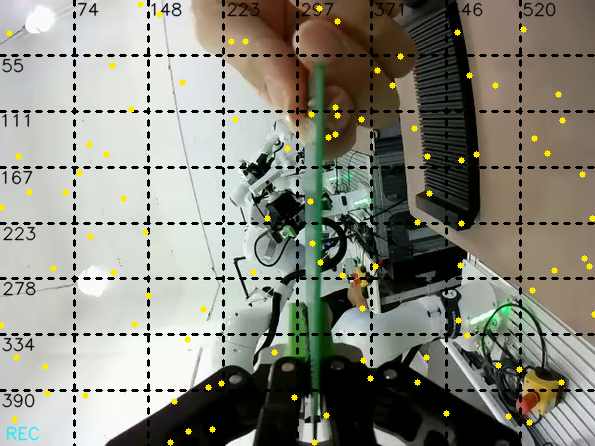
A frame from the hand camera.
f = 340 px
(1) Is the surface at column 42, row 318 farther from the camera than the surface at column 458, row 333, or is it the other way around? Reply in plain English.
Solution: Looking at the surface at column 42, row 318 and the surface at column 458, row 333, the one further back is the surface at column 42, row 318.
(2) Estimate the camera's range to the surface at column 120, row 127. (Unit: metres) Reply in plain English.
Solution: The surface at column 120, row 127 sits 4.21 m from the camera.
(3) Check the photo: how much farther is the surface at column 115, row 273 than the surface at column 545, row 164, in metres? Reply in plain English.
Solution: Taking the surface at column 545, row 164 as the reference, the surface at column 115, row 273 is farther away by 4.58 m.
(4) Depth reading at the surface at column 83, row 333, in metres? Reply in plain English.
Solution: The surface at column 83, row 333 has a depth from the camera of 4.38 m.
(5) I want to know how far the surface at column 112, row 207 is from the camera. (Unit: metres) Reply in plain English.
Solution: The estimated depth of the surface at column 112, row 207 from the camera is 4.58 m.
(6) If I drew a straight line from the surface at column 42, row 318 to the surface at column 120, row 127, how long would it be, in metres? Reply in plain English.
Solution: Straight-line distance, the surface at column 42, row 318 to the surface at column 120, row 127: 3.33 m.
